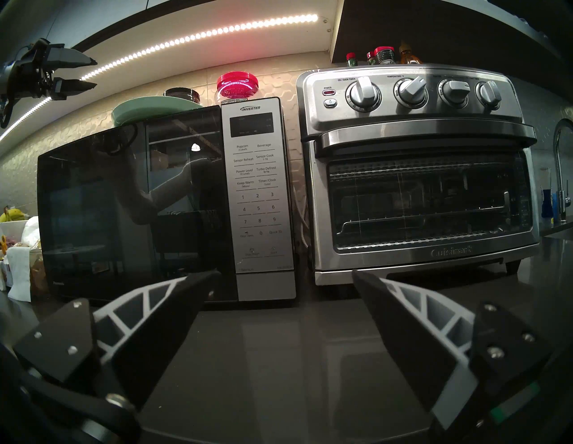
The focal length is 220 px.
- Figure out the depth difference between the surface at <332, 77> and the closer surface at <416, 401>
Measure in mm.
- 170 mm
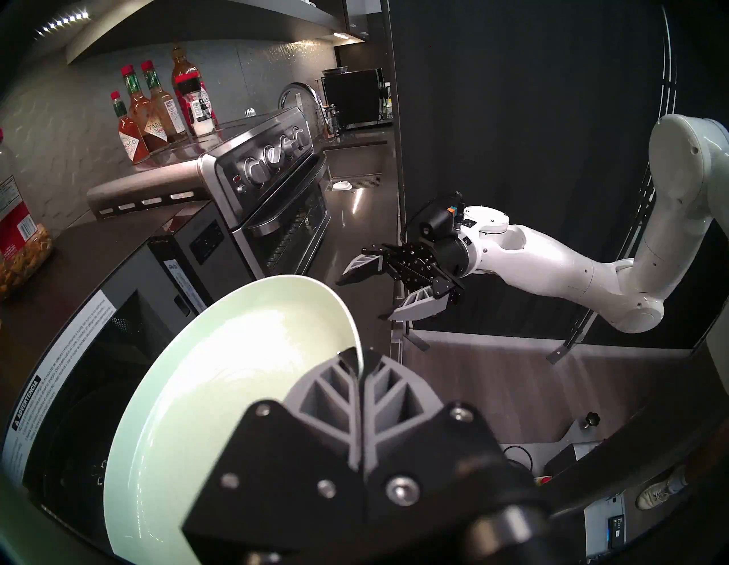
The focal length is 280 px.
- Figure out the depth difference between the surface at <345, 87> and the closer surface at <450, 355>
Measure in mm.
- 260 mm
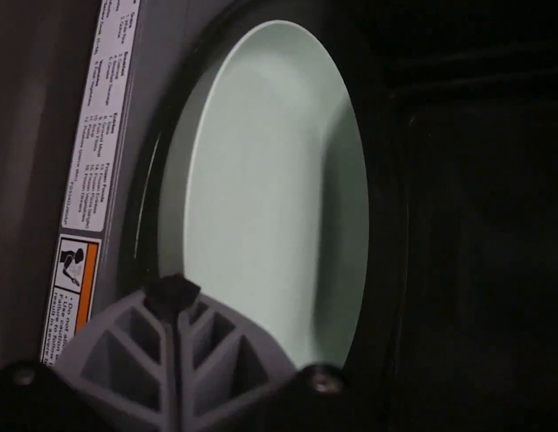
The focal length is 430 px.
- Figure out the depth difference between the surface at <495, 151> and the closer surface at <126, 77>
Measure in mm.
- 248 mm
